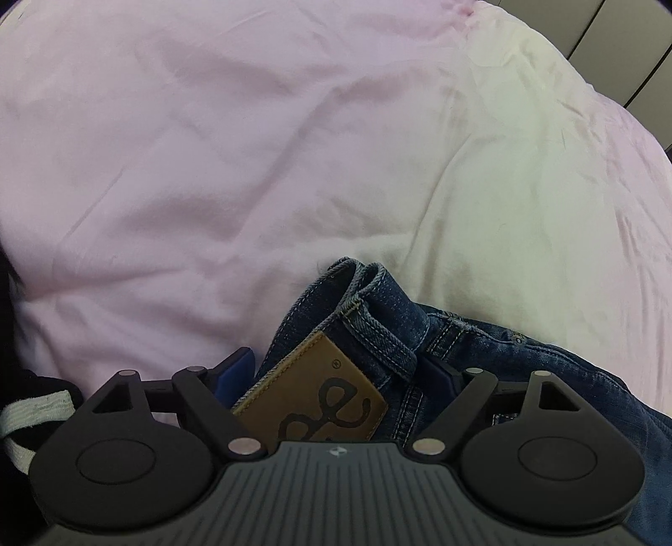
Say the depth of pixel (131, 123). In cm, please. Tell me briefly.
Depth: 11.5 cm.

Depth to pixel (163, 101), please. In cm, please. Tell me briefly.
Close to 12.2 cm.

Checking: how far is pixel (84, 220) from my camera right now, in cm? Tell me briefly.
Close to 10.6 cm.

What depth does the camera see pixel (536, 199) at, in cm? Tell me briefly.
Looks like 19.2 cm.

